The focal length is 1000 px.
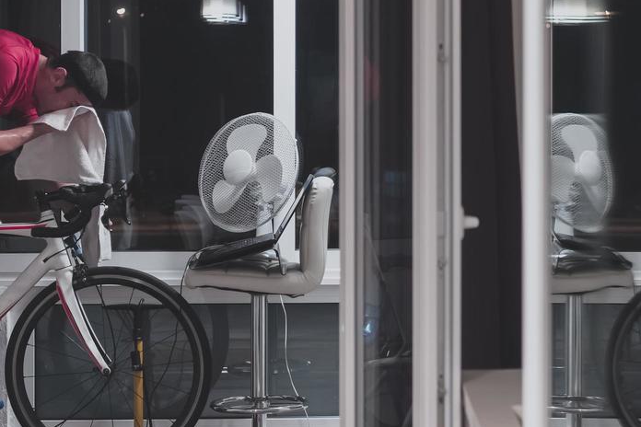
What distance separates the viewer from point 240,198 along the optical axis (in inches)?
140

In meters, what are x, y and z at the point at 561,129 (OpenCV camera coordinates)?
(0.26, -0.09, 1.05)

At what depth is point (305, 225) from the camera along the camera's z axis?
3444 millimetres

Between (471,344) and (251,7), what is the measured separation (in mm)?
2085

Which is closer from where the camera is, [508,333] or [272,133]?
[508,333]

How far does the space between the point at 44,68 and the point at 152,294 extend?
91 centimetres

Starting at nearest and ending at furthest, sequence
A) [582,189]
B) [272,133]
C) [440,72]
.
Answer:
1. [582,189]
2. [440,72]
3. [272,133]

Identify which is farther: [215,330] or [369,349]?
[215,330]

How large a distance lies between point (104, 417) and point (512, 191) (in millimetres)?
2333

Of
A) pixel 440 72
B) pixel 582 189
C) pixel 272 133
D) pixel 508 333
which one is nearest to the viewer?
pixel 582 189

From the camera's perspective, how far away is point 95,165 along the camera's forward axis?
3.77m

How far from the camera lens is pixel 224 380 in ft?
12.9

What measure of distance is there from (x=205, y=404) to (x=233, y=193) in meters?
0.85

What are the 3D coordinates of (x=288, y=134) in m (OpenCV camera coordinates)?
(-0.11, -0.28, 3.55)

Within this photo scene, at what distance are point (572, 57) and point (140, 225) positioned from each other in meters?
3.04

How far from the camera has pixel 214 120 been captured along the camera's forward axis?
3.85 meters

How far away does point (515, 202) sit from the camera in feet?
7.02

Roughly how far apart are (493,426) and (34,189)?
252cm

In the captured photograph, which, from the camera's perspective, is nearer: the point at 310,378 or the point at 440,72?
the point at 440,72

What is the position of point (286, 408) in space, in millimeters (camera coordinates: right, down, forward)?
(-109, 651, 3407)

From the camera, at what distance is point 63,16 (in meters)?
3.86

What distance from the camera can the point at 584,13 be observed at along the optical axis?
0.99 metres

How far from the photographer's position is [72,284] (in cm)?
374
